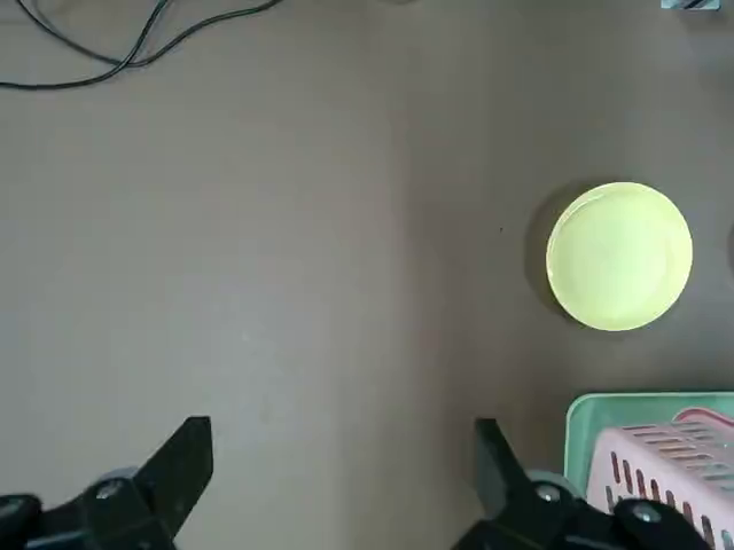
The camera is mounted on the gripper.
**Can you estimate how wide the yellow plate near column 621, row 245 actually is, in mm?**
187

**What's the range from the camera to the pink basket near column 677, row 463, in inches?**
16.0

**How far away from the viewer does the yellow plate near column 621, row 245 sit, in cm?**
56.5

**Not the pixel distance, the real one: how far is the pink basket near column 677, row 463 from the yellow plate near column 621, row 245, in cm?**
26.9

